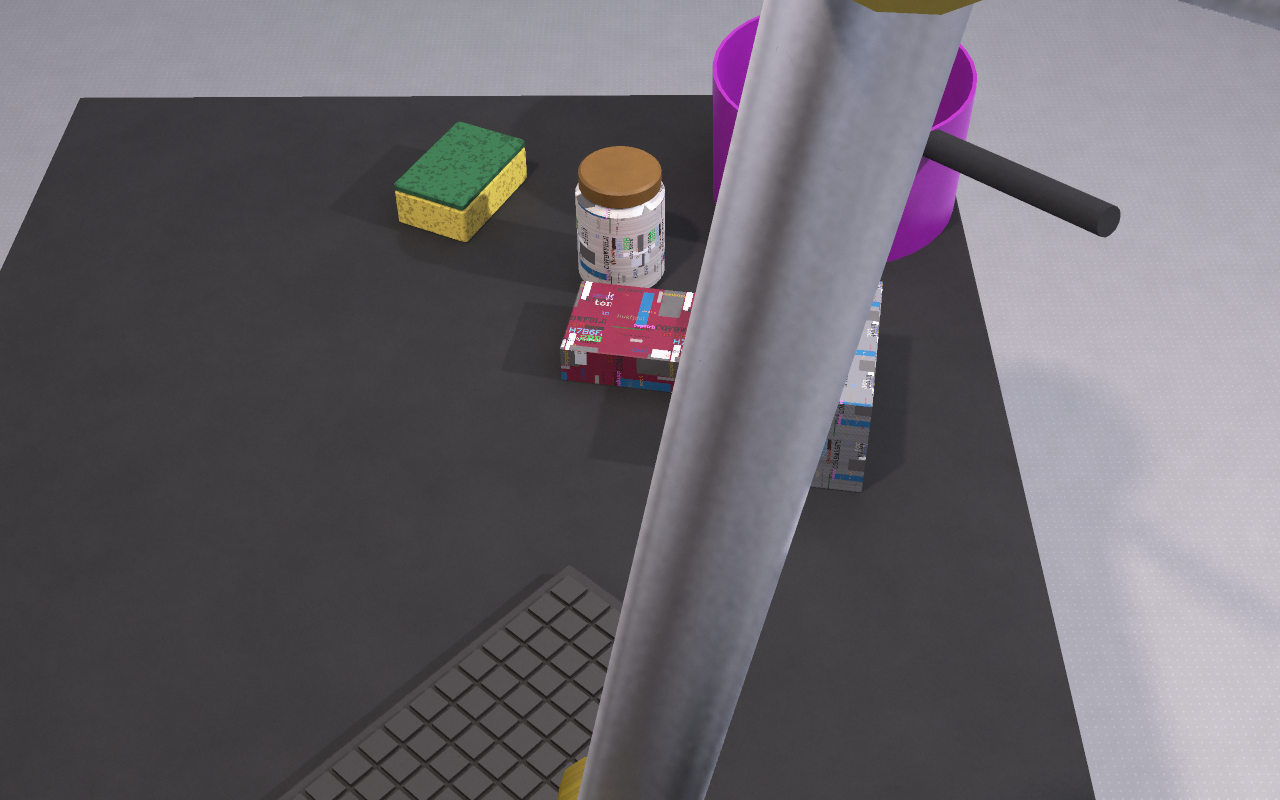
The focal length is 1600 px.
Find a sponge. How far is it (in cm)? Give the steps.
Location: (461, 181)
Endpoints: (417, 226), (503, 134)
Size in pixels = √((503 − 417)² + (226 − 134)²) = 126 px
Physical size ≈ 10.6 cm
Depth = focal length × physical size / size in pixels = 1600 × 10.6 / 126 = 134.6 cm
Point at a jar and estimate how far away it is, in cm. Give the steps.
Location: (620, 217)
Endpoints: (620, 146), (620, 284)
Size in pixels = 284 − 146 = 138 px
Physical size ≈ 10.1 cm
Depth = focal length × physical size / size in pixels = 1600 × 10.1 / 138 = 117.1 cm
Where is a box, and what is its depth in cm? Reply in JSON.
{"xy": [625, 336], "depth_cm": 112.4}
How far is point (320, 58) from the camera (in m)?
2.941
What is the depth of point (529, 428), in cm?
110.2
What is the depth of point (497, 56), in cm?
294.1
